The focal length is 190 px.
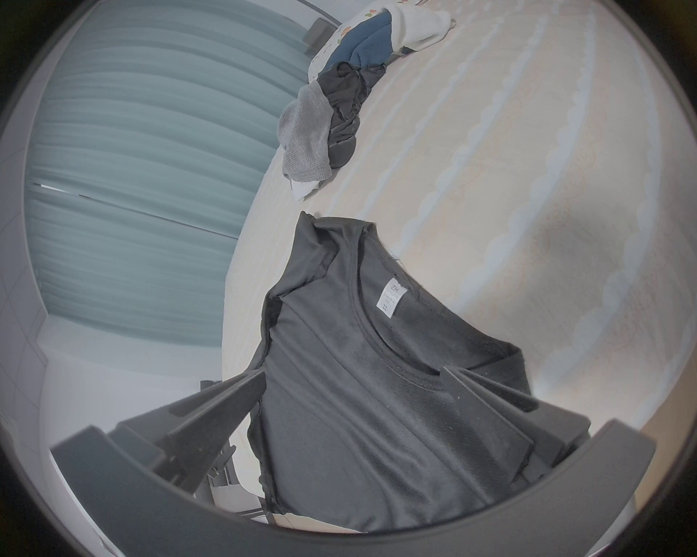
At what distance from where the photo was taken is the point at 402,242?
6.78 inches

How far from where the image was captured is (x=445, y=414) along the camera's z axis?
10.1 cm

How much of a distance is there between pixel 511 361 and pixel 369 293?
13.5 cm

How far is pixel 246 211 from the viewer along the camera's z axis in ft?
4.429

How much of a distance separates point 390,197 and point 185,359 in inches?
108.60

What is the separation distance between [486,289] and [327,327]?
0.161m

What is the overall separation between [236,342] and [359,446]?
0.667m

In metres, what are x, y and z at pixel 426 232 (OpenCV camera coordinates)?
(0.068, -0.040, 0.155)

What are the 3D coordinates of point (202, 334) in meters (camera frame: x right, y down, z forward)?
(-1.773, 0.670, 1.881)

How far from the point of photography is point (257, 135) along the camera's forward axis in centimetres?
103.9

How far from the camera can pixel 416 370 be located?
13.0 cm

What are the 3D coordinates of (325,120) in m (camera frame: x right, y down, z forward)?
(-0.040, -0.275, 0.266)

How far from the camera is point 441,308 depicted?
0.434 feet

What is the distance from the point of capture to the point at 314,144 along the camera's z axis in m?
0.261

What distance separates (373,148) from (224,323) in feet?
4.042

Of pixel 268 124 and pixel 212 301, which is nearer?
pixel 268 124

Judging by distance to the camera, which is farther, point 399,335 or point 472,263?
point 399,335

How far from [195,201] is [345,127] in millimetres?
1444

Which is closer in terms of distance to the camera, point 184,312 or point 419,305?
point 419,305

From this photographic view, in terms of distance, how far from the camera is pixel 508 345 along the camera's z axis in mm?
91

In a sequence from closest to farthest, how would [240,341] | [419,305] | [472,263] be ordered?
[472,263], [419,305], [240,341]

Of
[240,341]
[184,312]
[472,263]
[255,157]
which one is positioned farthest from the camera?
[184,312]

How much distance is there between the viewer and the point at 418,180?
169 millimetres
